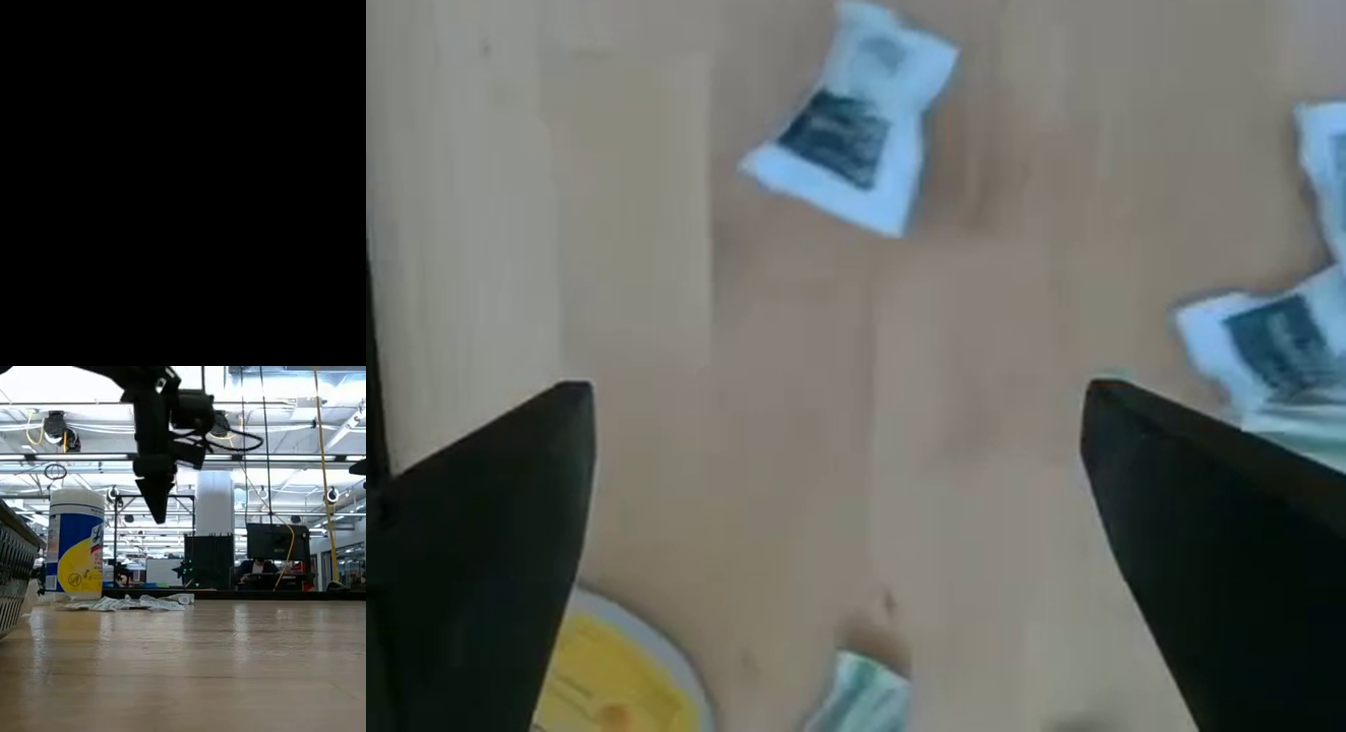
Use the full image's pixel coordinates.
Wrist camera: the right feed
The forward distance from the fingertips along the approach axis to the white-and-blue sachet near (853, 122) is 12.5 centimeters.
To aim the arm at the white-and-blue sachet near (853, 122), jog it 1.5 centimeters to the right and 1.2 centimeters up.
